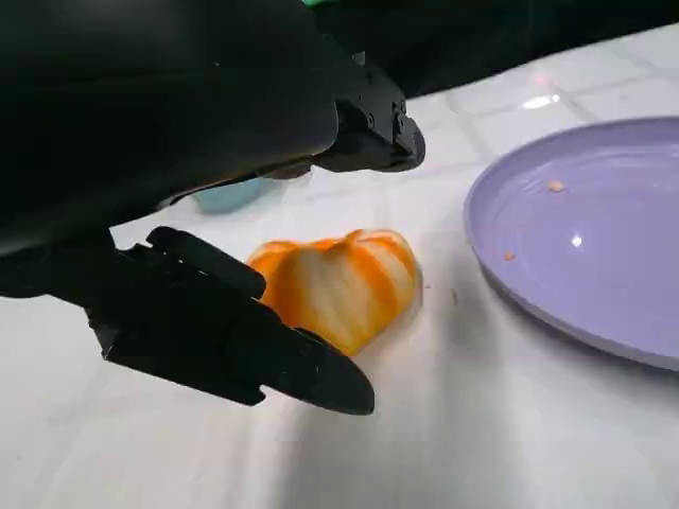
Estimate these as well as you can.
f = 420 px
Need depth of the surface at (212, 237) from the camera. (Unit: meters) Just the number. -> 0.349
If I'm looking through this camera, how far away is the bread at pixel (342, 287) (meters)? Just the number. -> 0.187
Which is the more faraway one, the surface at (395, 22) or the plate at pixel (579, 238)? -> surface at (395, 22)
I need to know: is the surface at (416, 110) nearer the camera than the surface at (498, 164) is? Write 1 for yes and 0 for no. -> 0
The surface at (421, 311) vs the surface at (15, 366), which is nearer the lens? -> surface at (421, 311)
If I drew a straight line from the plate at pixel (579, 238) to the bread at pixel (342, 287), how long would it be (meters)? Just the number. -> 0.142
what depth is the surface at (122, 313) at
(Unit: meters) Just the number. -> 0.078
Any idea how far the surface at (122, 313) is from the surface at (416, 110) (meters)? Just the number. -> 0.426
